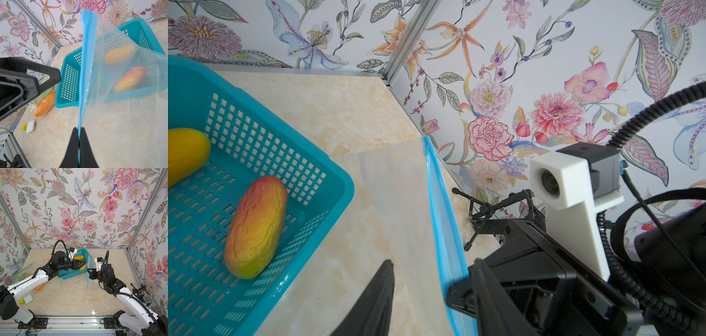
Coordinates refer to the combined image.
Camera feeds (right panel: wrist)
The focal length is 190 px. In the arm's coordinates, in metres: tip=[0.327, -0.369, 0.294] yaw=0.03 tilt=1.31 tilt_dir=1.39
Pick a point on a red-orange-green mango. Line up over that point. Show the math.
Red-orange-green mango: pixel (255, 226)
Spot straight below the gripper: (306, 324)
Gap right in the image ~ -0.103 m
Gap up in the image ~ 0.077 m
Image right, in the arm's axes = (cos(yaw), sin(yaw)) = (cos(0.03), sin(0.03)) = (1.000, 0.030)
Image up, in the arm's axes = (-sin(yaw), cos(yaw)) = (-0.030, 1.000)
Move = gap right * image right + gap up * image up = -0.103 * (1.000, 0.030) + 0.077 * (-0.030, 1.000) = (-0.105, 0.074) m
Goal = tip + move = (0.327, -0.369) + (-0.105, 0.074) = (0.222, -0.295) m
Length of the move = sqrt((-0.105)**2 + 0.074**2) = 0.128 m
Lined up already (within 0.02 m)? 0.128 >= 0.02, so no
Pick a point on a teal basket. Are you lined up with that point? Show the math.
Teal basket: pixel (343, 181)
Spot straight below the gripper: (306, 324)
Gap right in the image ~ -0.038 m, ignoring height (the point only appears right of the landing spot because of the viewpoint)
Gap up in the image ~ 0.142 m
Image right, in the arm's axes = (cos(yaw), sin(yaw)) = (cos(0.03), sin(0.03)) = (1.000, 0.030)
Image up, in the arm's axes = (-sin(yaw), cos(yaw)) = (-0.030, 1.000)
Move = gap right * image right + gap up * image up = -0.038 * (1.000, 0.030) + 0.142 * (-0.030, 1.000) = (-0.042, 0.141) m
Goal = tip + move = (0.327, -0.369) + (-0.042, 0.141) = (0.285, -0.228) m
Length of the move = sqrt((-0.042)**2 + 0.141**2) = 0.147 m
Lined up (within 0.02 m)? 0.147 >= 0.02, so no
